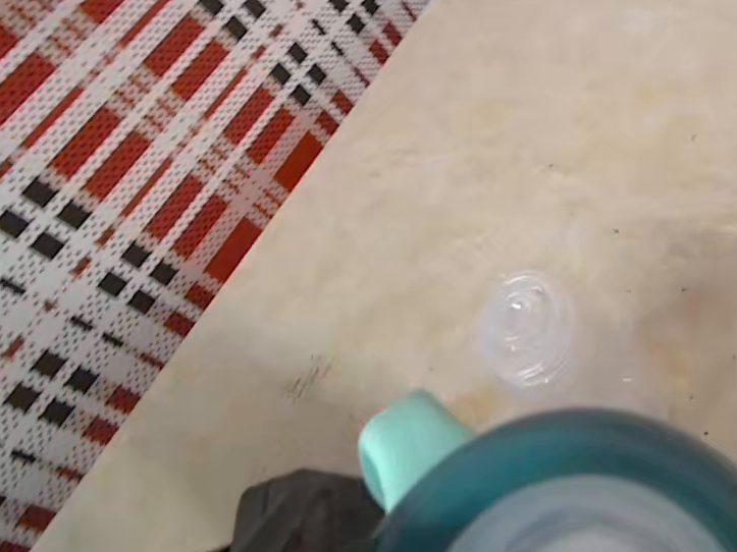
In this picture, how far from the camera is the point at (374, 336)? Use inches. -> Its depth is about 24.1 in.
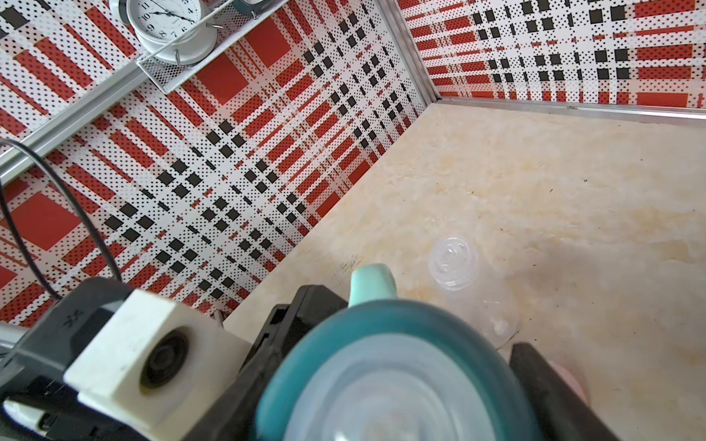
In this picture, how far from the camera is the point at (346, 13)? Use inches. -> Its depth is about 27.7 in.
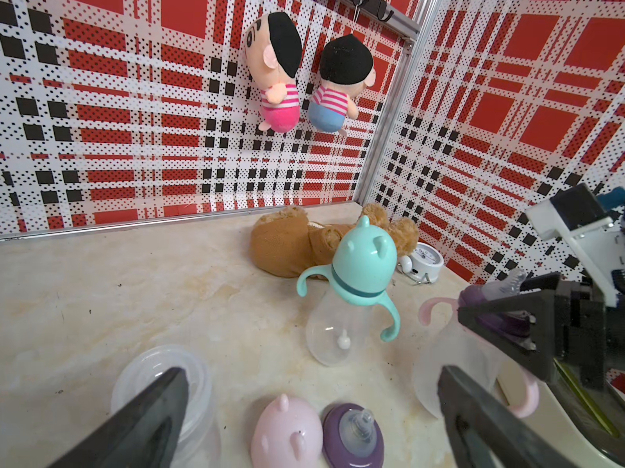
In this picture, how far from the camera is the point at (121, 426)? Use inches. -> Its depth is about 2.6 in.
